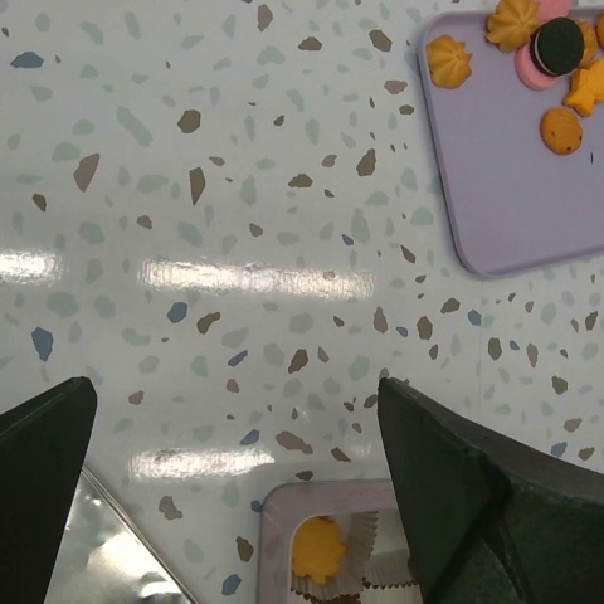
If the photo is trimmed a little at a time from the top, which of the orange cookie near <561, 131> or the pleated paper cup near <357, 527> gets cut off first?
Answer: the orange cookie
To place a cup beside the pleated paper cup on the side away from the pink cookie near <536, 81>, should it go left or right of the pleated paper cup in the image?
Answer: left
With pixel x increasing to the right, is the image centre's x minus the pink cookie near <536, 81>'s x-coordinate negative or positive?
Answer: negative
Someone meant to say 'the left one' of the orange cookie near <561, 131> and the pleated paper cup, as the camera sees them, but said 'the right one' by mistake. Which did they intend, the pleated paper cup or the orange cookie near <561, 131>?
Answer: the pleated paper cup
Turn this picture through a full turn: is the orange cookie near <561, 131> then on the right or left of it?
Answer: right
